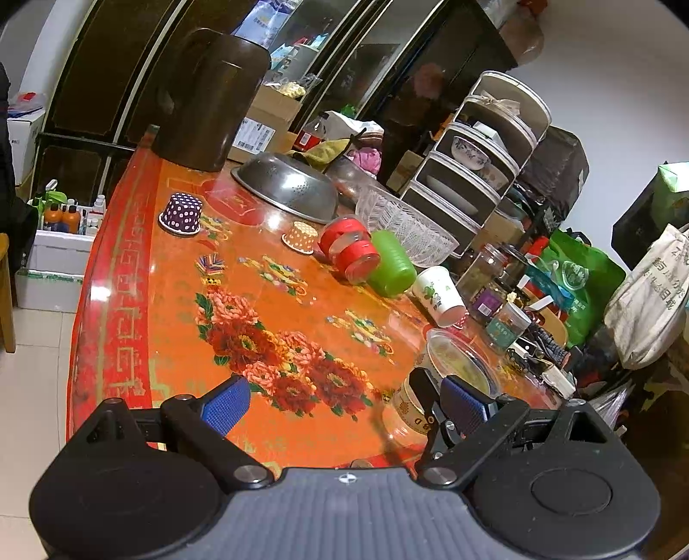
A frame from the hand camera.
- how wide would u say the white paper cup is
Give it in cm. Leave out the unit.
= 5.6
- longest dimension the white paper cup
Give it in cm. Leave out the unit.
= 9.3
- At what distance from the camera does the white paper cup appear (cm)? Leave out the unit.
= 46.8
